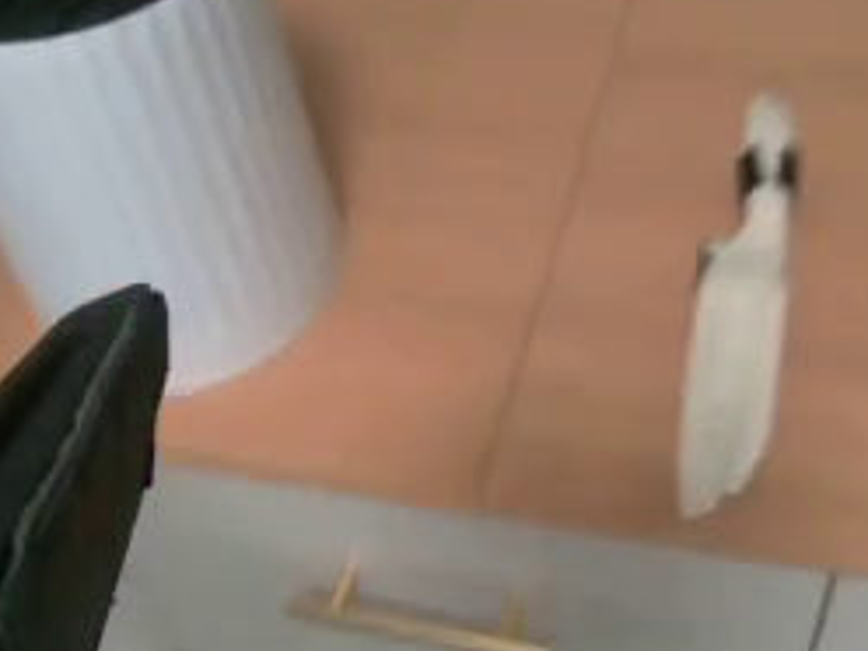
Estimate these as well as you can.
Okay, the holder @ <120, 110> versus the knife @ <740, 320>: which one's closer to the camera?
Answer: The holder.
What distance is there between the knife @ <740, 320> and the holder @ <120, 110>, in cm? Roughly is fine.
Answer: 30 centimetres.
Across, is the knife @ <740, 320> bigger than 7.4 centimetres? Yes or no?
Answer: No.
